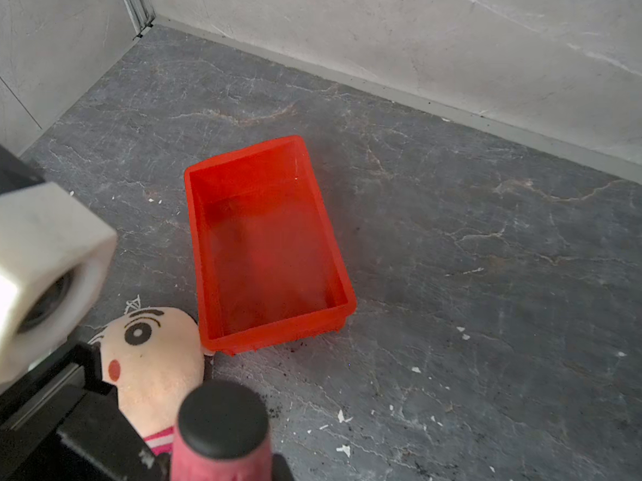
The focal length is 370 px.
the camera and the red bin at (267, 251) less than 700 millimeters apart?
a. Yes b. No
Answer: a. Yes
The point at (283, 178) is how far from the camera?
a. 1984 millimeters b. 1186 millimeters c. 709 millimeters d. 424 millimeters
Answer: d. 424 millimeters
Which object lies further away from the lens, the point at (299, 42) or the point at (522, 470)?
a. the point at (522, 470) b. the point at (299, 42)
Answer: b. the point at (299, 42)
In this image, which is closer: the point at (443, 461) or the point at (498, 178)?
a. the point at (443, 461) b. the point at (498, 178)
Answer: a. the point at (443, 461)
